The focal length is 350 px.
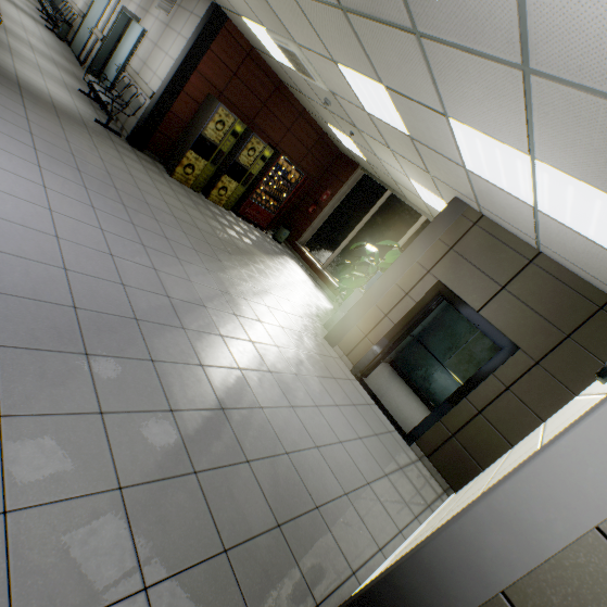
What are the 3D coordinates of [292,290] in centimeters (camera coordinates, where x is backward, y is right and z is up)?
(-751, -22, 28)

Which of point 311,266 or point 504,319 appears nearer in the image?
point 504,319

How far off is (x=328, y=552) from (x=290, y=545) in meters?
0.37

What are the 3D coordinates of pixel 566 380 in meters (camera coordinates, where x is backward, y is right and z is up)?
(-4.28, 3.31, -0.97)

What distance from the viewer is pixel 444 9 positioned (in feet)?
7.41

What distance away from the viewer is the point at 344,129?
7693 millimetres

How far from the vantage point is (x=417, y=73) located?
322cm

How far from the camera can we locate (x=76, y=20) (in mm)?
12663

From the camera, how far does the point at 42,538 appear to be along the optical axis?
1553 millimetres

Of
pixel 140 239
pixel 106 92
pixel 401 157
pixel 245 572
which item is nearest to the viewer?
pixel 245 572

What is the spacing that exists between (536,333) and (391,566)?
388 cm

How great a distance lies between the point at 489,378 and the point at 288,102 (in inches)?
314

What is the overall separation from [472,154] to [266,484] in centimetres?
389

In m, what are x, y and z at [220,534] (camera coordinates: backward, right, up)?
(-2.11, -0.49, -1.39)

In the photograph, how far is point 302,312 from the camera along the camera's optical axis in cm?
677

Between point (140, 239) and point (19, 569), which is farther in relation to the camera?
point (140, 239)

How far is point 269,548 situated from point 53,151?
5372 mm

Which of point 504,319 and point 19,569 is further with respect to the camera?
point 504,319

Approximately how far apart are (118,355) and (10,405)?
2.68ft

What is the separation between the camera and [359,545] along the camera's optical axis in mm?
2835

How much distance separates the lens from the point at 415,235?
8952 millimetres

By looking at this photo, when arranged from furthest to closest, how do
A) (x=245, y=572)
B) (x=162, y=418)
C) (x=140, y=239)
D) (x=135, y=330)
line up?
(x=140, y=239) → (x=135, y=330) → (x=162, y=418) → (x=245, y=572)

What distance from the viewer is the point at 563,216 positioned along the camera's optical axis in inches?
135
